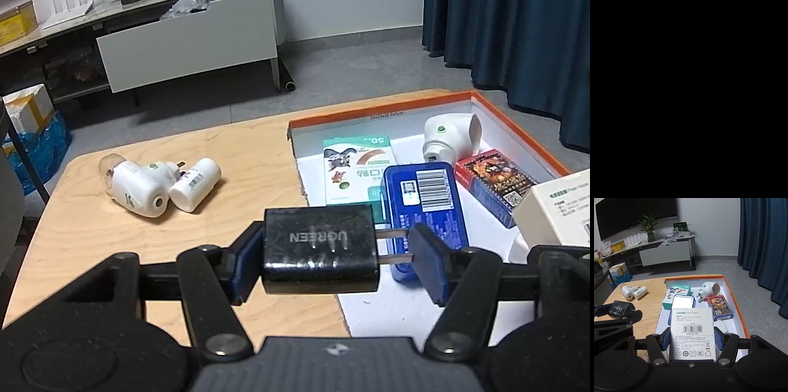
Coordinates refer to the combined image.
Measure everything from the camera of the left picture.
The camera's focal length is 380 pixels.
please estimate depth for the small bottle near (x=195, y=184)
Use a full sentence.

The small bottle near (x=195, y=184) is at a depth of 35.8 cm.

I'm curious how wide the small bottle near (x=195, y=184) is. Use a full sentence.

The real-world width of the small bottle near (x=195, y=184) is close to 3.2 cm.

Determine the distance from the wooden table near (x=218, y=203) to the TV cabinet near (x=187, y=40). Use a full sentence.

The 3D distance between the wooden table near (x=218, y=203) and the TV cabinet near (x=187, y=40) comes to 93.2 cm.

